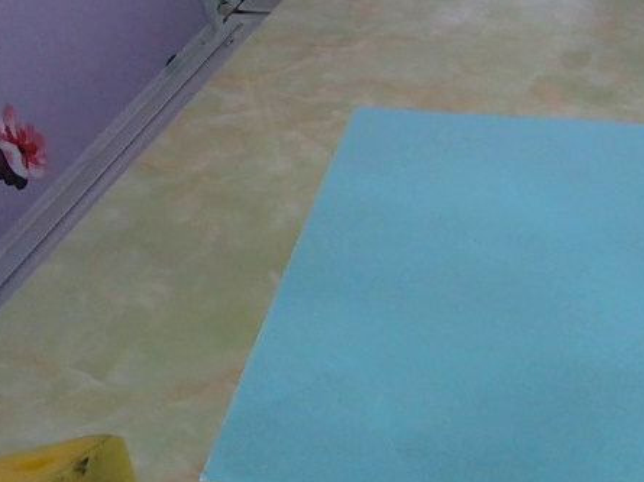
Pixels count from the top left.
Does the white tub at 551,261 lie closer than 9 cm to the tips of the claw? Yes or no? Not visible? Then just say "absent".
absent
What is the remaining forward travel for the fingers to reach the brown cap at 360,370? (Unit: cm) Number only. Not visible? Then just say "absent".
absent
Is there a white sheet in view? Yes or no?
no
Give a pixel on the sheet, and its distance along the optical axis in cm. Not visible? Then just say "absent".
552,326, 19.9 cm
